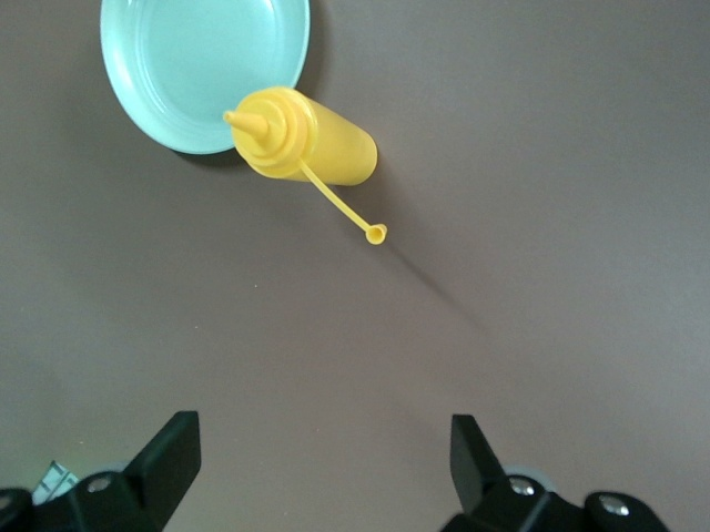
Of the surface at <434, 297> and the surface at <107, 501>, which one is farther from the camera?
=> The surface at <434, 297>
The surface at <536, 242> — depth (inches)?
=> 13 in
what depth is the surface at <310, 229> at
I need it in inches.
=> 15 in
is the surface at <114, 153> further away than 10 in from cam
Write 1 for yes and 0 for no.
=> 1
